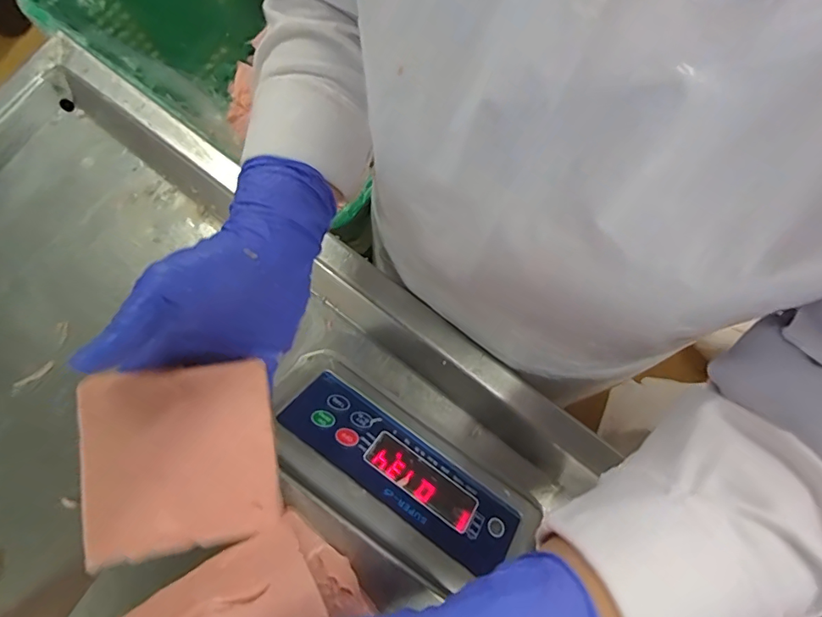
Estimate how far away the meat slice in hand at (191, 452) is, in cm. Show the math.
Endpoints: (179, 369), (179, 552)
Real size ≈ 9.3 cm
Apparent size = 552 − 369 = 183 px
Focal length ≈ 490 px
Distance from the camera = focal length × real size ÷ apparent size = 490 × 9.3 ÷ 183 = 24.9 cm
